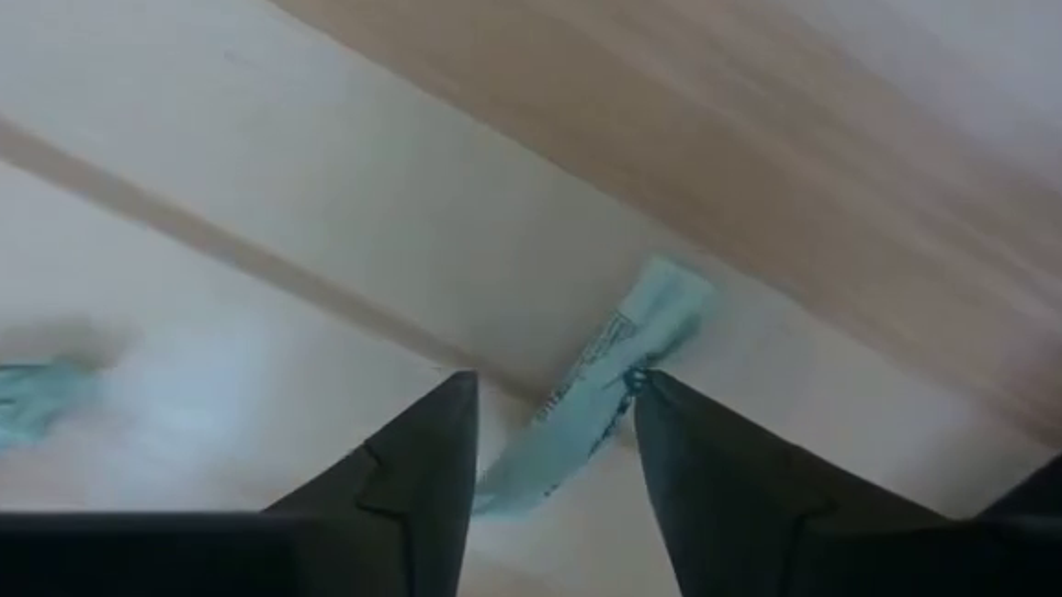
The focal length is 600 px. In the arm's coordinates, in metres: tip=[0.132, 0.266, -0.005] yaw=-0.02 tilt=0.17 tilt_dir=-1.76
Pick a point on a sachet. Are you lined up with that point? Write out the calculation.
Sachet: at (596, 382)
Going straight down, the gripper lands at: (557, 362)
Error right in the image ≈ 0.007 m
Error up in the image ≈ -0.004 m
Image right, in the arm's axes = (cos(yaw), sin(yaw)) = (cos(-0.02), sin(-0.02)) = (1.000, -0.020)
Image up, in the arm's axes = (-sin(yaw), cos(yaw)) = (0.020, 1.000)
Move = error right × image right + error up × image up = 0.007 × (1.000, -0.020) + (-0.004) × (0.020, 1.000) = (0.007, -0.004) m
Target = tip + move = (0.132, 0.266) + (0.007, -0.004) = (0.139, 0.262) m
Distance to move = √(0.007² + (-0.004)²) = 0.008 m
Lined up (within 0.02 m)? 0.008 < 0.02, so yes
